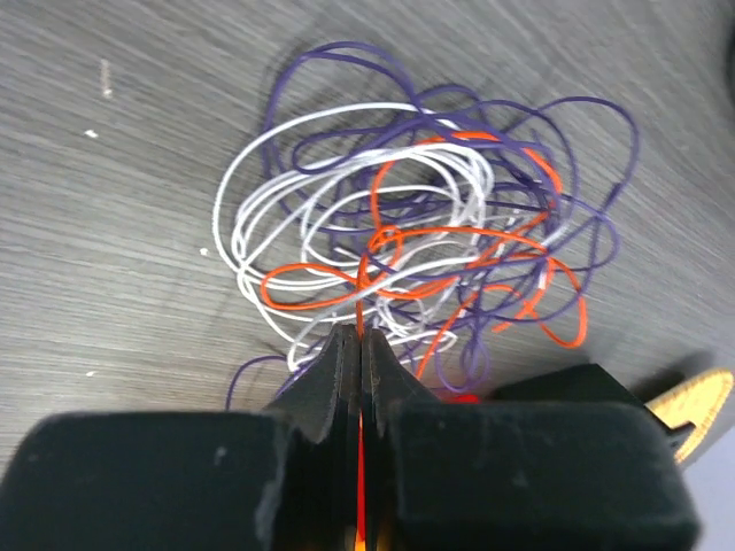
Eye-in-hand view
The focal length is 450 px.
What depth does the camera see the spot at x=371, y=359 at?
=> 107 mm
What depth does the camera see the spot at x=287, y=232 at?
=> 188 mm
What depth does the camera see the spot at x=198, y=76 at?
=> 144 mm
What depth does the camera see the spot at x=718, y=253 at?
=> 349 mm
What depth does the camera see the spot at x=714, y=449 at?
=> 691 mm
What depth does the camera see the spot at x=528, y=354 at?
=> 318 mm
